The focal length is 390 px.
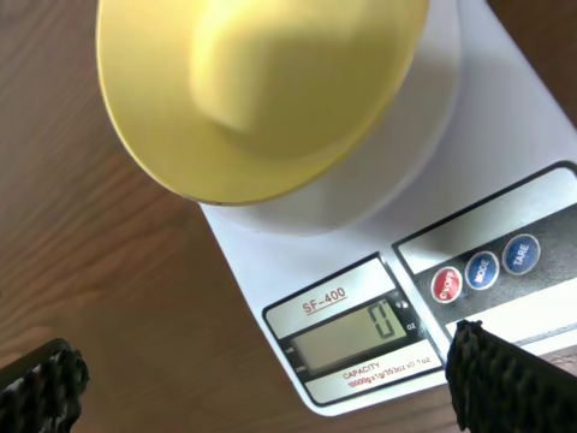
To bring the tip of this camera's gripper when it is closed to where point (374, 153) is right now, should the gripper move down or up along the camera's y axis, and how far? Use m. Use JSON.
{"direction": "up", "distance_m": 0.058}

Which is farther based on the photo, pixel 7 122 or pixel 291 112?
pixel 7 122

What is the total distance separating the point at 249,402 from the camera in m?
0.226

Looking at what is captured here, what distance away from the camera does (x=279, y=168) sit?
0.504ft

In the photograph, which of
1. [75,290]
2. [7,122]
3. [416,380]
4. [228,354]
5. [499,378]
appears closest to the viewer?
[499,378]

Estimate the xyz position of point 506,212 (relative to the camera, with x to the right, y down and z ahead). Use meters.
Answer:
(0.080, -0.002, 0.149)

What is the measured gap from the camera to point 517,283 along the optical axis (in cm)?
15.1

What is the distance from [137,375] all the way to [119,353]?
0.022 meters

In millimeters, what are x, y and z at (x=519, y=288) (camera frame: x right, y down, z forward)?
(86, 27, 151)

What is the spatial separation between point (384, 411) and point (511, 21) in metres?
0.182

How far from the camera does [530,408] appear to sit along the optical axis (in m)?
0.071

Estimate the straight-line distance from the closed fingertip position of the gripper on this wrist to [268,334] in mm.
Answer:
104

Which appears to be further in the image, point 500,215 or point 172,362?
point 172,362

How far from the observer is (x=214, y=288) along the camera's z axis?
0.761 feet

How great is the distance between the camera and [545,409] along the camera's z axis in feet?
0.224

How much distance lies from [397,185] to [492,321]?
0.064m

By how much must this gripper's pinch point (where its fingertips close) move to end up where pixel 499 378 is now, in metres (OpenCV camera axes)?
(0.049, -0.002, -0.016)

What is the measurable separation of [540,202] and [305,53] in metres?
0.103

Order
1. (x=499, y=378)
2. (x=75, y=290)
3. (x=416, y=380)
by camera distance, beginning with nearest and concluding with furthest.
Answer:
1. (x=499, y=378)
2. (x=416, y=380)
3. (x=75, y=290)

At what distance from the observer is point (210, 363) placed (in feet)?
0.776

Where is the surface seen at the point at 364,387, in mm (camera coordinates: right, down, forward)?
(35, 78, 181)

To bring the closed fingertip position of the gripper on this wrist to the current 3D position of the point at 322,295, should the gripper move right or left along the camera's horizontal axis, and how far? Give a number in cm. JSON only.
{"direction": "right", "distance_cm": 2.3}

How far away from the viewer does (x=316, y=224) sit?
6.79 inches

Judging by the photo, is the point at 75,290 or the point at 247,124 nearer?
the point at 247,124

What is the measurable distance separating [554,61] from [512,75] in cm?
2.8

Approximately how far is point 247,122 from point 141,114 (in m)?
0.043

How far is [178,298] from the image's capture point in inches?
9.63
